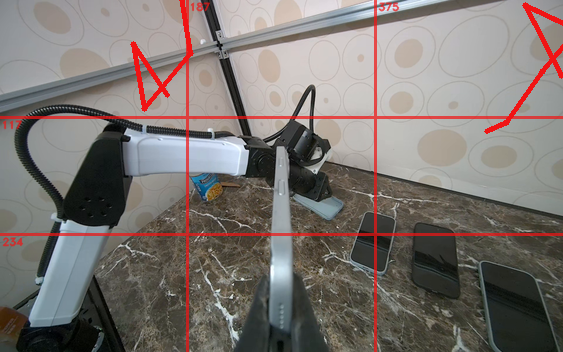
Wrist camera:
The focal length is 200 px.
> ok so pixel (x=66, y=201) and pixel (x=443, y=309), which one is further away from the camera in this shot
pixel (x=443, y=309)
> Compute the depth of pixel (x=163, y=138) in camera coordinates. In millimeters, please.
276
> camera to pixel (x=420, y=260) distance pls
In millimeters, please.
405
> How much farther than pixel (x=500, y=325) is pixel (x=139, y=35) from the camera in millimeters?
293
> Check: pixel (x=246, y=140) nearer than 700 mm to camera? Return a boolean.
True
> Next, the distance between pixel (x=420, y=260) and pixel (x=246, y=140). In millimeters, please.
420
